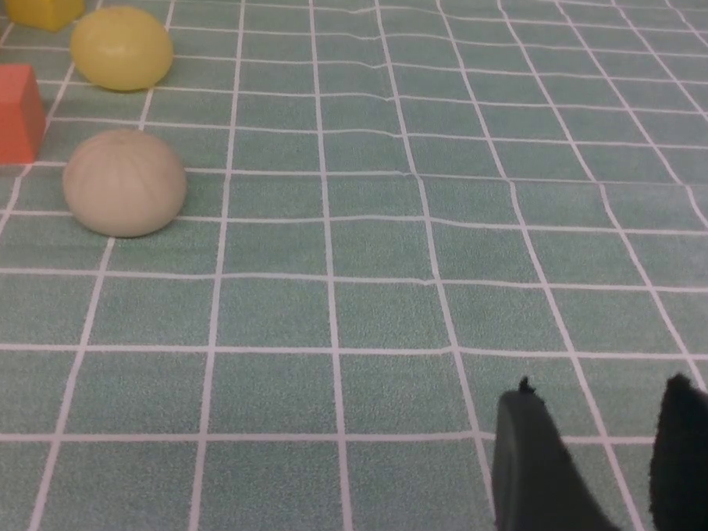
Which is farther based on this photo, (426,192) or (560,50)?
(560,50)

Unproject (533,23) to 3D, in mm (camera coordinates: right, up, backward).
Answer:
(129, 175, -522)

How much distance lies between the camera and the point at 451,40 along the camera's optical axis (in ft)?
1.61

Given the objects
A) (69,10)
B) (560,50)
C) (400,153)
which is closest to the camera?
(400,153)

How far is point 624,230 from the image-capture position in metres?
0.35

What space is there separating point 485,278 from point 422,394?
2.91 inches

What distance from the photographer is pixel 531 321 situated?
0.30 meters

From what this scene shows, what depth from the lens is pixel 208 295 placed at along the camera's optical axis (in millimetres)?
292

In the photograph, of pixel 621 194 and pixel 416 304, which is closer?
pixel 416 304

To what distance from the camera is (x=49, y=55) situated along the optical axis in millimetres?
430

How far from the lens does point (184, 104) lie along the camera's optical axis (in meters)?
0.40

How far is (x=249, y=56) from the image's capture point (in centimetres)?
45.1

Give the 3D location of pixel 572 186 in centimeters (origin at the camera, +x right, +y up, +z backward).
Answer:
(11.3, 4.1, -37.3)

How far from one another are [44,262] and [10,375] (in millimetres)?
61

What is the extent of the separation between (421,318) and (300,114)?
167 millimetres

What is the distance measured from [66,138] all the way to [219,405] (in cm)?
19.5

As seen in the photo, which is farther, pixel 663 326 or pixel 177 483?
pixel 663 326

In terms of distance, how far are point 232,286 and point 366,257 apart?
62 millimetres

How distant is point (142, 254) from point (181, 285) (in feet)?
0.09

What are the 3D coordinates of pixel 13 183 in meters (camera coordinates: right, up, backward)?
(-0.164, 0.040, -0.336)

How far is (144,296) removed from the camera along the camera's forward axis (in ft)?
0.95

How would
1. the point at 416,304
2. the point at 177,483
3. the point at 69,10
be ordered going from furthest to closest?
the point at 69,10, the point at 416,304, the point at 177,483

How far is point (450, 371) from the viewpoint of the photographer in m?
0.27
